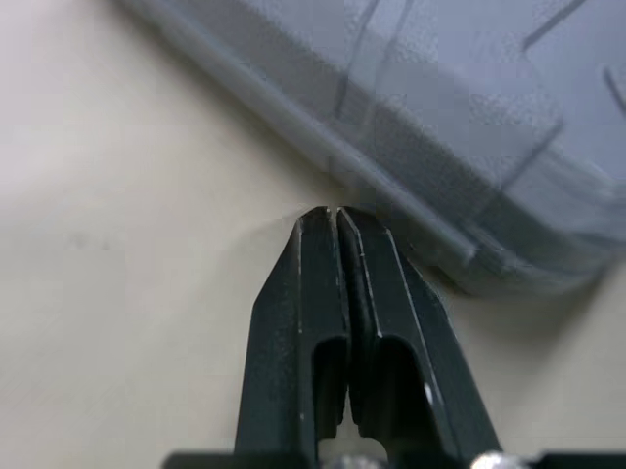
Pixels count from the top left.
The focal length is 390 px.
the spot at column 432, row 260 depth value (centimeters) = 8
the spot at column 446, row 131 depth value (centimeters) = 6
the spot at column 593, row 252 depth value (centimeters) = 6
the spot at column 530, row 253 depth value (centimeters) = 6
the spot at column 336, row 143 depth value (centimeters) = 8
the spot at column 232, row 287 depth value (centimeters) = 9
